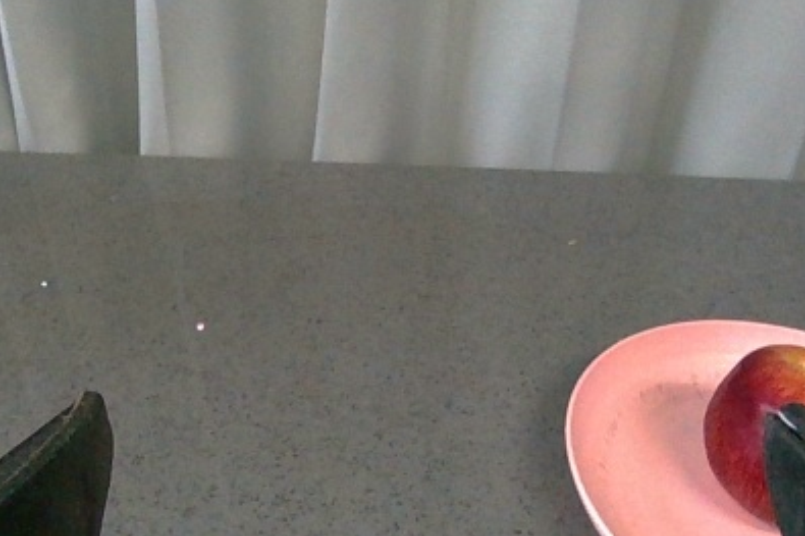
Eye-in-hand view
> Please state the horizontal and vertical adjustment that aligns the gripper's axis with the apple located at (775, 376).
right by 18.0 centimeters, down by 15.8 centimeters
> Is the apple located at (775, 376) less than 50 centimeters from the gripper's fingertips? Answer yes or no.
yes
